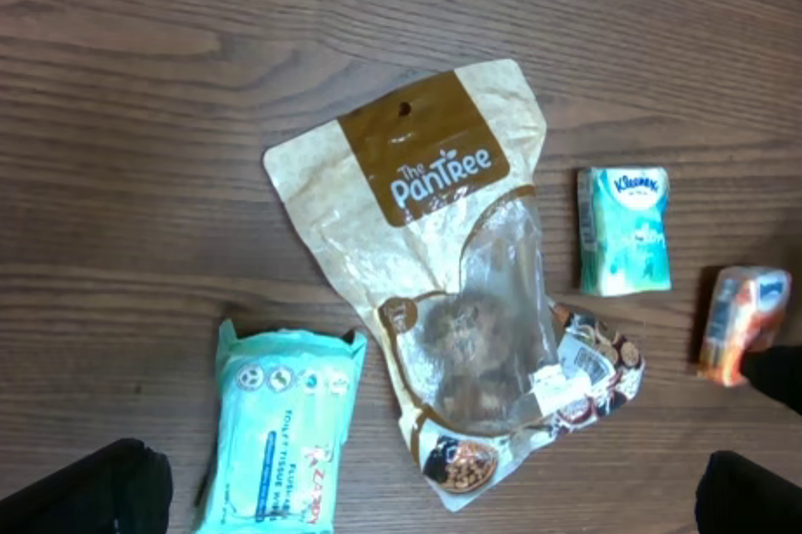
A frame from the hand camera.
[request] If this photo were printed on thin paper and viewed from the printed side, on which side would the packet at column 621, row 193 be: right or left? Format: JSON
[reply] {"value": "right"}
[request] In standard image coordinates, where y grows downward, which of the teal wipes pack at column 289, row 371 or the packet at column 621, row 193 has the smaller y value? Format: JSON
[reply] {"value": "the packet"}
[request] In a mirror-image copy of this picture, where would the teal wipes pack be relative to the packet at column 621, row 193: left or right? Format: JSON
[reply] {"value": "right"}
